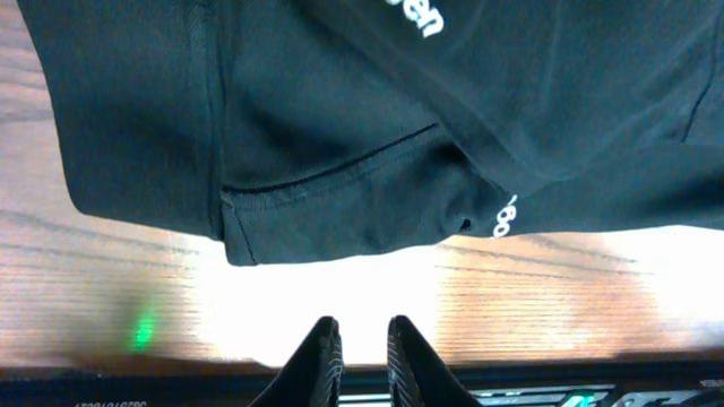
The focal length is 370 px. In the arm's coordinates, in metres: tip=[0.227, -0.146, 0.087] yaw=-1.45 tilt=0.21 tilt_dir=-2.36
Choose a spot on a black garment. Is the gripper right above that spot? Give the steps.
Black garment: pixel (295, 130)
Going straight down, the gripper lands at: (341, 185)
Error right in the picture ≈ -0.016 m
Error up in the picture ≈ 0.022 m
Picture right, in the arm's axes = (cos(yaw), sin(yaw)) = (cos(-1.45), sin(-1.45)) = (0.121, -0.993)
Picture up, in the arm's axes = (-sin(yaw), cos(yaw)) = (0.993, 0.121)
Move = error right × picture right + error up × picture up = -0.016 × (0.121, -0.993) + 0.022 × (0.993, 0.121) = (0.020, 0.019) m
New position = tip + move = (0.227, -0.146) + (0.020, 0.019) = (0.247, -0.127) m
Distance to move = √(0.020² + 0.019²) = 0.028 m
Lined up (within 0.02 m)? 0.028 ≥ 0.02, so no
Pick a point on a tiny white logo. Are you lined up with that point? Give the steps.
Tiny white logo: pixel (506, 215)
Going straight down, the gripper lands at: (341, 185)
Error right in the picture ≈ 0.079 m
Error up in the picture ≈ -0.024 m
Picture right, in the arm's axes = (cos(yaw), sin(yaw)) = (cos(-1.45), sin(-1.45)) = (0.121, -0.993)
Picture up, in the arm's axes = (-sin(yaw), cos(yaw)) = (0.993, 0.121)
Move = error right × picture right + error up × picture up = 0.079 × (0.121, -0.993) + (-0.024) × (0.993, 0.121) = (-0.014, -0.081) m
New position = tip + move = (0.227, -0.146) + (-0.014, -0.081) = (0.213, -0.227) m
Distance to move = √((-0.014)² + (-0.081)²) = 0.082 m
Lined up (within 0.02 m)? 0.082 ≥ 0.02, so no
